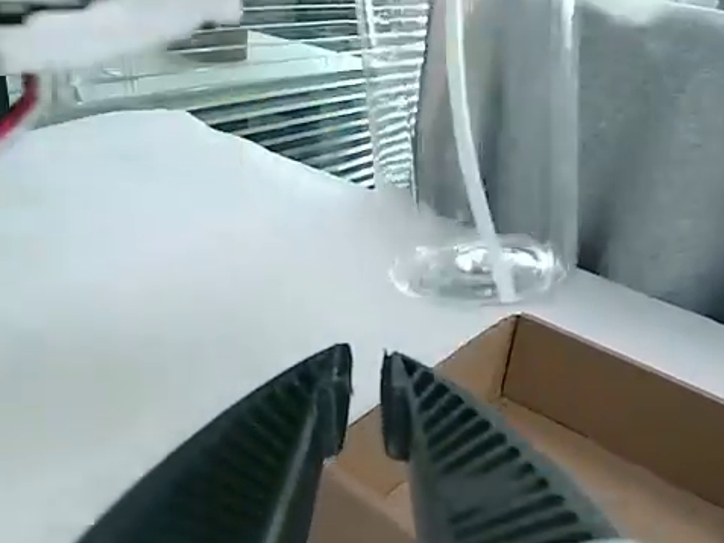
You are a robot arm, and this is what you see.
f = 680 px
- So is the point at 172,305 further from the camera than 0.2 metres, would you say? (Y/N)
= Y
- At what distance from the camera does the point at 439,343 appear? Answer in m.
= 0.420
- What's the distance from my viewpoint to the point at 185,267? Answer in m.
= 0.474
